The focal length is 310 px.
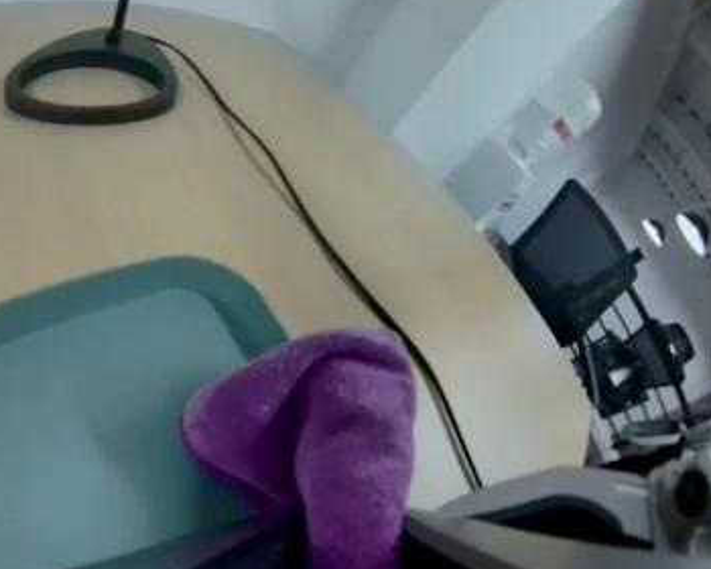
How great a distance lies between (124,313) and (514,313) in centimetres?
39.5

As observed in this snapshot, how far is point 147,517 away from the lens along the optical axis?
6.6 cm

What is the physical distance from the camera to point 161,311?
0.380 ft

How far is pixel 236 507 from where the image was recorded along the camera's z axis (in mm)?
85

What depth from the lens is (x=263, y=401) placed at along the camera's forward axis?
0.098m

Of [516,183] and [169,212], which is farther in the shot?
[516,183]

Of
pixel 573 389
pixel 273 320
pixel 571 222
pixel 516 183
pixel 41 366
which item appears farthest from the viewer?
pixel 516 183

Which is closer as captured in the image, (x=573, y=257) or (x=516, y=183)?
(x=573, y=257)

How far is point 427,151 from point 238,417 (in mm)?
1113

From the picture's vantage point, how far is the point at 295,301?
6.71 inches

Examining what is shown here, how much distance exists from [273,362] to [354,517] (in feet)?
0.191

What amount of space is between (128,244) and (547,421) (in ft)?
1.236

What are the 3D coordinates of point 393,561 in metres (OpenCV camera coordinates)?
(0.014, 0.083, 0.069)

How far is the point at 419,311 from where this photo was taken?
238 millimetres

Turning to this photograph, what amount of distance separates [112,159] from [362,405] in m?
0.204

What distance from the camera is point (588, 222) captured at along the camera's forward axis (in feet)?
3.026

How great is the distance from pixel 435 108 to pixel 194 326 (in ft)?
3.181

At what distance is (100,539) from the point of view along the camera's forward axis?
0.174ft

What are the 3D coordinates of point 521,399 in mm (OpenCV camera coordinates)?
(160, 101, 260)

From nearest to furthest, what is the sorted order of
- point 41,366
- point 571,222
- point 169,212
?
point 41,366 < point 169,212 < point 571,222

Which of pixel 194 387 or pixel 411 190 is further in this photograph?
pixel 411 190

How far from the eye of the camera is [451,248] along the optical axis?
1.181 ft

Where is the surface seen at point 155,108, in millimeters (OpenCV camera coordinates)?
(-147, -144, 201)
